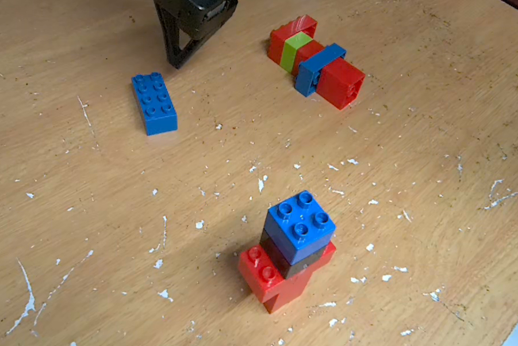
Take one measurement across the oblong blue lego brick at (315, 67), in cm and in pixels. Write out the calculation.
Actual size ≈ 6.8 cm
Edge pixels: (296, 90), (336, 44)
Size in the image = √((336 - 296)² + (90 - 44)²) = 61 px
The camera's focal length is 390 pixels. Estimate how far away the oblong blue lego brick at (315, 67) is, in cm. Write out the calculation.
Distance from the camera = focal length × actual size / size in the image = 390 × 6.8 / 61 = 43.5 cm
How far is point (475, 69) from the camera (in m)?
0.52
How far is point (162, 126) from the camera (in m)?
0.39
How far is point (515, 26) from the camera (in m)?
0.59
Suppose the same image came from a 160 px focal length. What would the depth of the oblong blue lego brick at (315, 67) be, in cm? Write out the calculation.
Distance from the camera = focal length × actual size / size in the image = 160 × 6.8 / 61 = 17.8 cm
